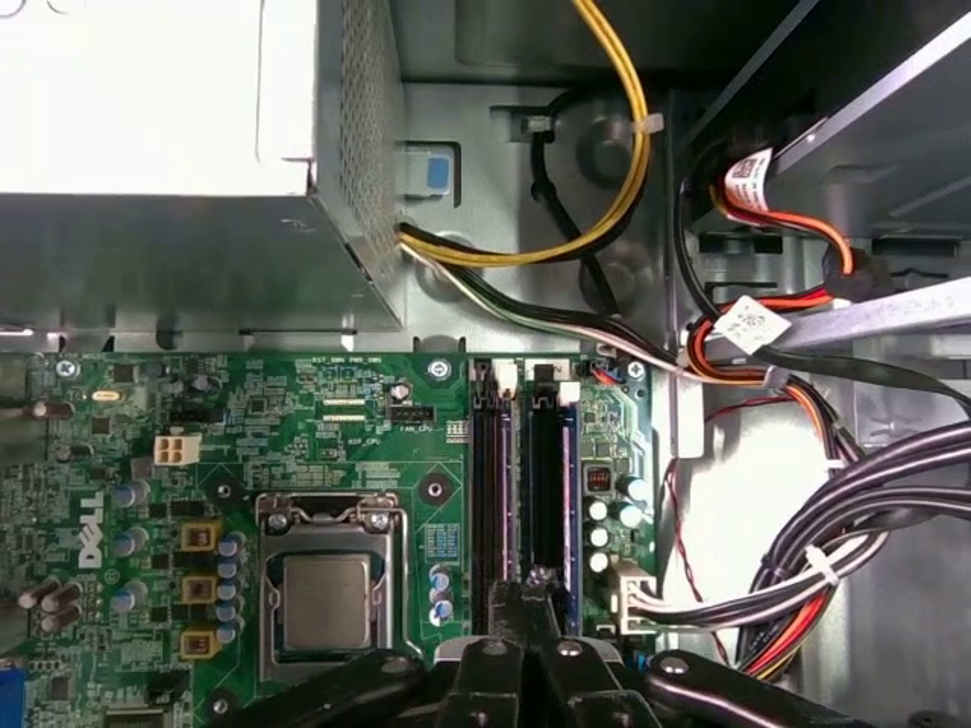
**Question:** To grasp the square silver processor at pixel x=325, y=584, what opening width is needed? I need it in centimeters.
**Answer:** About 3.0 cm.

